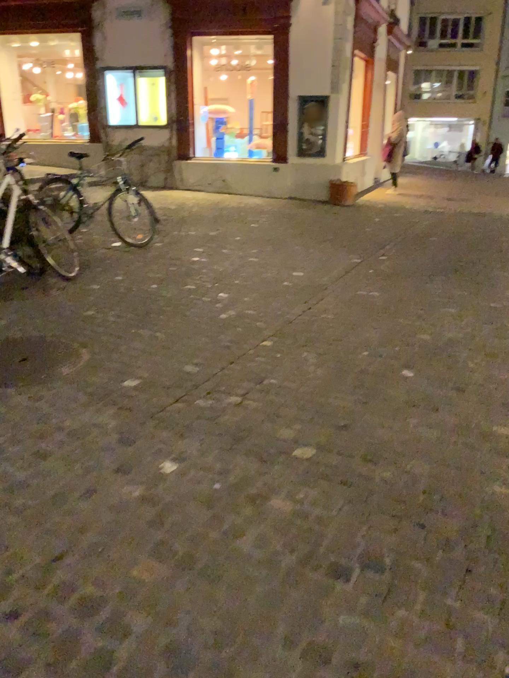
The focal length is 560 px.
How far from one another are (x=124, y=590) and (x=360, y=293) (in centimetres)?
349

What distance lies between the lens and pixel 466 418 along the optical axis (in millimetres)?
2662

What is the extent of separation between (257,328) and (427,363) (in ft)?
3.99

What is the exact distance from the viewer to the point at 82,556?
181 cm

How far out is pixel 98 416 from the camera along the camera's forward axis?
2.73 m

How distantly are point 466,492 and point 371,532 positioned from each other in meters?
0.44

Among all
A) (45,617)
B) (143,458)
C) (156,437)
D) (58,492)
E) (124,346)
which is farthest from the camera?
(124,346)

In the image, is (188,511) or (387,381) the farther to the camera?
(387,381)

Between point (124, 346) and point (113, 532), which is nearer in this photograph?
point (113, 532)

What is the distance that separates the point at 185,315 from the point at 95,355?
36.7 inches

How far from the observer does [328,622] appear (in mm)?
1565

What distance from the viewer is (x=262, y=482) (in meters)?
2.21

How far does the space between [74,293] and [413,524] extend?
3529 millimetres

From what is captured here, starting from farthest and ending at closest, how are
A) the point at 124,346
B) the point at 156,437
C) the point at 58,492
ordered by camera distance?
the point at 124,346 > the point at 156,437 > the point at 58,492

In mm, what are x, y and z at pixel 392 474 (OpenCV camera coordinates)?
(560, 575, 2268)

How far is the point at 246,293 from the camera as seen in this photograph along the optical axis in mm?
4801

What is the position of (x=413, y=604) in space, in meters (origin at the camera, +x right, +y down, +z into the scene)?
(0.46, 0.77, 1.60)

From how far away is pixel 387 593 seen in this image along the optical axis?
1.66 metres

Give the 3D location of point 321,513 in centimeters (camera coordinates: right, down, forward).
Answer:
(24, 66, 203)

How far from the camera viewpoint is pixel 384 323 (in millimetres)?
4051

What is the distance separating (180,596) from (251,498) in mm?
540

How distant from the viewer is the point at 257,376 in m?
3.22

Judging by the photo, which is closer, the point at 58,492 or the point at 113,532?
the point at 113,532
